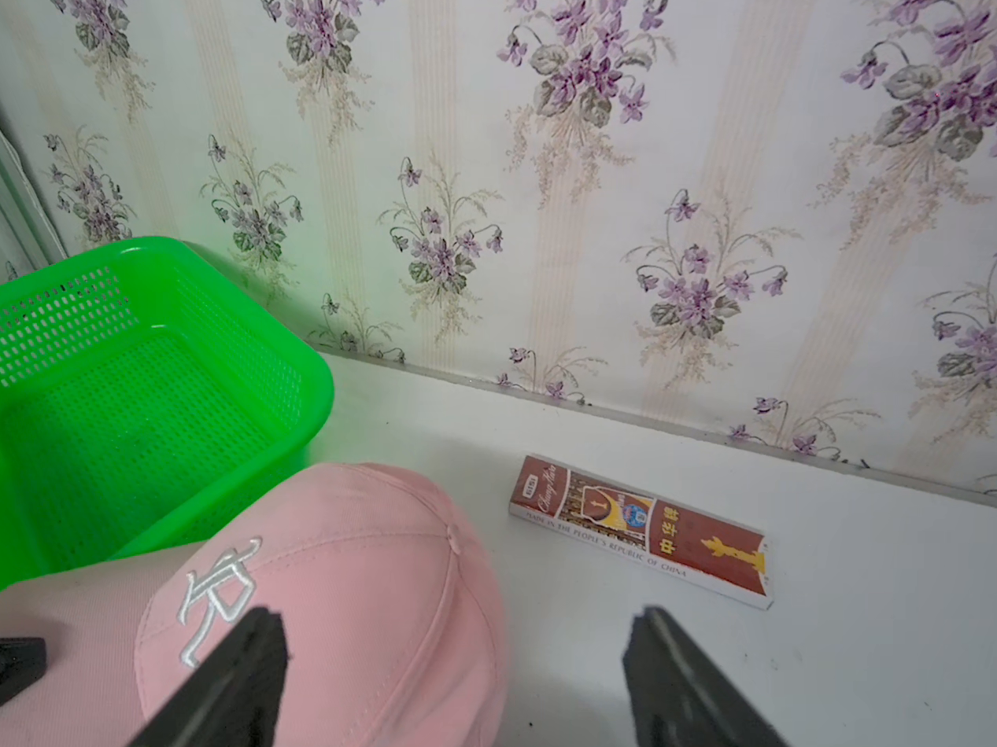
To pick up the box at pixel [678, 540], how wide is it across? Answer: My estimate is 51 mm.
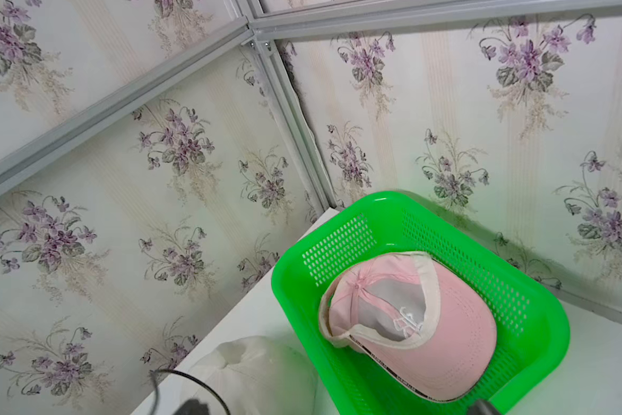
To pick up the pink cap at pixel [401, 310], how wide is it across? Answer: My estimate is 168 mm.
